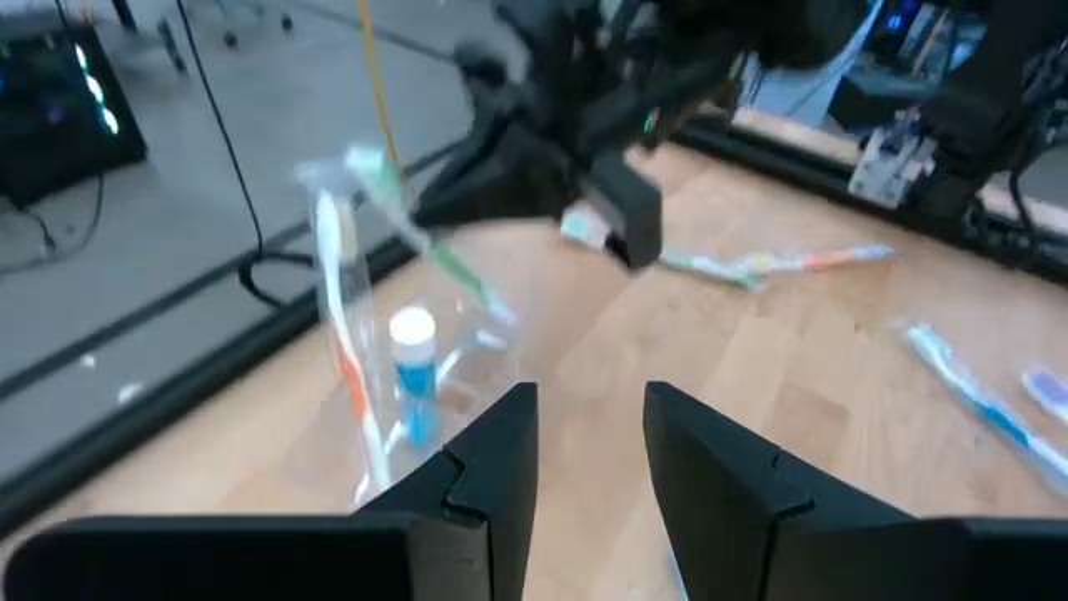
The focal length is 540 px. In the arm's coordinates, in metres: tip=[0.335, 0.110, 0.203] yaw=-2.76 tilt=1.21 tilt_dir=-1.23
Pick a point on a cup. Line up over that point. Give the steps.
Cup: pixel (409, 376)
Where the gripper would land: below the image
Offset right in the image: about -0.064 m
Offset up in the image: about 0.119 m
Image right, in the arm's axes = (cos(yaw), sin(yaw)) = (cos(-2.76), sin(-2.76)) = (-0.928, -0.372)
Image up, in the arm's axes = (-sin(yaw), cos(yaw)) = (0.372, -0.928)
Move = offset right * image right + offset up * image up = -0.064 * (-0.928, -0.372) + 0.119 * (0.372, -0.928) = (0.104, -0.087) m
Target = tip + move = (0.335, 0.110) + (0.104, -0.087) = (0.439, 0.023) m
Length of the move = sqrt(0.104^2 + (-0.087)^2) = 0.136 m
Lined up already (within 0.02 m)? 0.136 >= 0.02, so no
